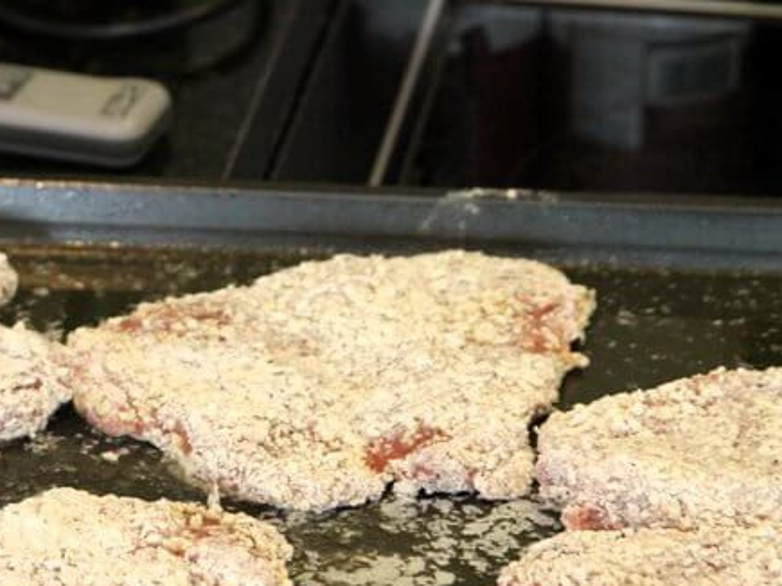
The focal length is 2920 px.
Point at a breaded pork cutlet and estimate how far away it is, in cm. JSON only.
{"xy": [342, 378], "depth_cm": 83.7}
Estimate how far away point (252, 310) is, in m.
0.86
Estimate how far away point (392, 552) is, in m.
0.78
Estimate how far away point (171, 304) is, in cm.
86.7
